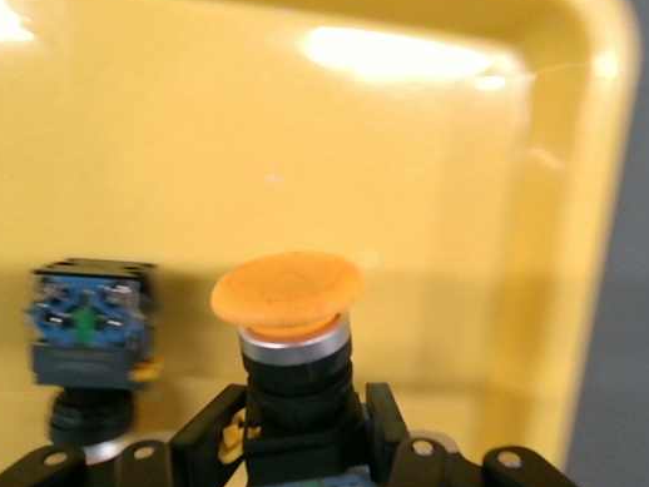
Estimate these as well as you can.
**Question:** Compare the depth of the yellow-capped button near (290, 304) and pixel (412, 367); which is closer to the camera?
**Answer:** That would be the yellow-capped button near (290, 304).

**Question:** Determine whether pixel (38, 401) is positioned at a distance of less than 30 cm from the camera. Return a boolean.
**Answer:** True

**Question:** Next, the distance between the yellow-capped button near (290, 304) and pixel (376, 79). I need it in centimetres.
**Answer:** Around 11 cm.

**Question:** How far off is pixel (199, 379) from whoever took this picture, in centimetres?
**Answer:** 20 cm or so.

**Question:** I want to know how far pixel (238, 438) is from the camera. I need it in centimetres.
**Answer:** I'd say 14 cm.

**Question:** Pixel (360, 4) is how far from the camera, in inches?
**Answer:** It's about 7 in away.

